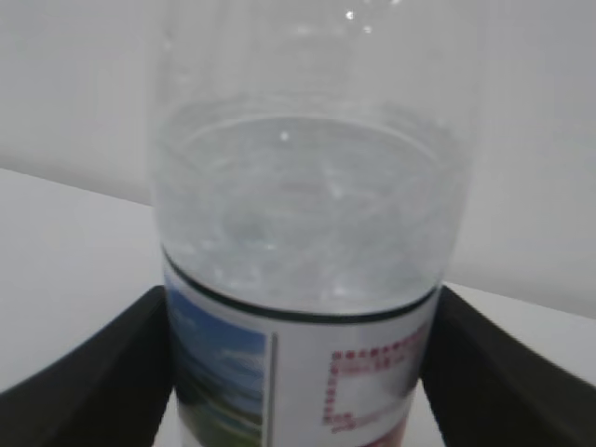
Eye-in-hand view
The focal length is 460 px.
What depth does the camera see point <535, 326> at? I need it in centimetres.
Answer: Approx. 24.1 centimetres.
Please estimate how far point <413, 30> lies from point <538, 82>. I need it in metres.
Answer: Approx. 0.065 metres.
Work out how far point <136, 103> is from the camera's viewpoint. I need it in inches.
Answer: Approx. 12.1 inches.
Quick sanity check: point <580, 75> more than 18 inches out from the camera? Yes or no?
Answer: No.
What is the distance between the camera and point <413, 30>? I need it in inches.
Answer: Approx. 9.2 inches.
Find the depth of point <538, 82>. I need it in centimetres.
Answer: Approx. 22.2 centimetres.
